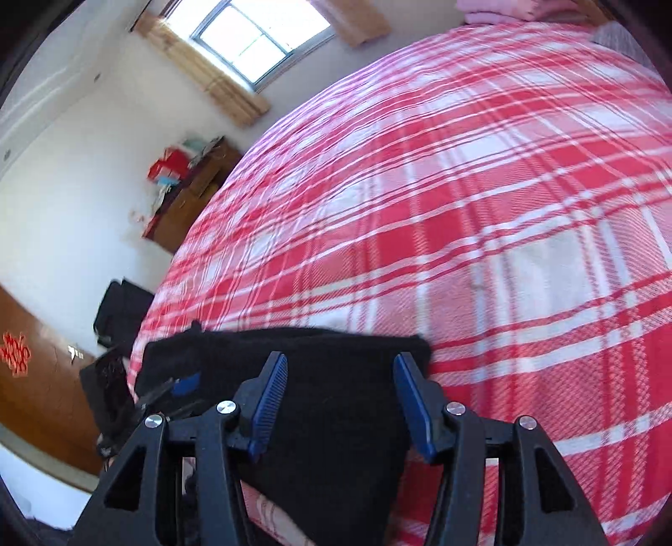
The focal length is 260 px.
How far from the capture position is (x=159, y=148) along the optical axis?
2.038 metres

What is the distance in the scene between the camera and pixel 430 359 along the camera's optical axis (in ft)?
0.446

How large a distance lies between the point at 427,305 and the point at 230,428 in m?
0.128

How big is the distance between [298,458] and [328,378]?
2.23 inches

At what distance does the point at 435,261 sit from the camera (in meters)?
0.165

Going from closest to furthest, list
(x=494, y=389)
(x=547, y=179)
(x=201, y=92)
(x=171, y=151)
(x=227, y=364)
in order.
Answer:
(x=494, y=389) < (x=547, y=179) < (x=227, y=364) < (x=201, y=92) < (x=171, y=151)

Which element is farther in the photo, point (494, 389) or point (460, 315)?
point (460, 315)

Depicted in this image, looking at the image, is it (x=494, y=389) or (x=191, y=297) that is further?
(x=191, y=297)

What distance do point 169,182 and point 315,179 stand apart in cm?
239.8

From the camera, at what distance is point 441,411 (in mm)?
71

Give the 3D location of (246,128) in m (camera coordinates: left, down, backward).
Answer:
(0.929, -1.628, -2.129)

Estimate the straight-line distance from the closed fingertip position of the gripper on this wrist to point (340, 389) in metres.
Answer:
0.022

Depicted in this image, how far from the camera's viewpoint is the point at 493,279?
12.5cm

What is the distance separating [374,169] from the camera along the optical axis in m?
0.290

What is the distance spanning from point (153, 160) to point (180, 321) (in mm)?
2688

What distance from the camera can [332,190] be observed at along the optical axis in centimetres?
32.7

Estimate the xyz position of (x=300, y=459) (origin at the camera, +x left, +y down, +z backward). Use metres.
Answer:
(0.024, 0.105, -0.133)

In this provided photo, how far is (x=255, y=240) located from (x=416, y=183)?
0.279 metres

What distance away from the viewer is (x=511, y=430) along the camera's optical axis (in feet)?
0.197

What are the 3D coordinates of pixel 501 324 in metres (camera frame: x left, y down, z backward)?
(-0.083, 0.017, -0.112)

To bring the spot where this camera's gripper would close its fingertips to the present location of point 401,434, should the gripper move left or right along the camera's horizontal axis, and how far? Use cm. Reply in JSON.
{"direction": "right", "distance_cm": 2.9}

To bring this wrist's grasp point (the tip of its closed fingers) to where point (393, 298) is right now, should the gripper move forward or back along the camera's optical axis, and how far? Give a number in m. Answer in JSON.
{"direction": "forward", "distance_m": 0.046}

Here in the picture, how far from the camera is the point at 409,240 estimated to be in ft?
0.626

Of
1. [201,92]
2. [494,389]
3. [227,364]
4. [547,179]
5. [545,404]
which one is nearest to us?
[545,404]

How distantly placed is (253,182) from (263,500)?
0.706 metres

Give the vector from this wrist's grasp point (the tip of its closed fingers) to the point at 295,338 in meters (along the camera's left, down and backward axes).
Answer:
(0.035, 0.002, -0.071)

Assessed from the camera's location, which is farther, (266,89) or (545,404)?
(266,89)
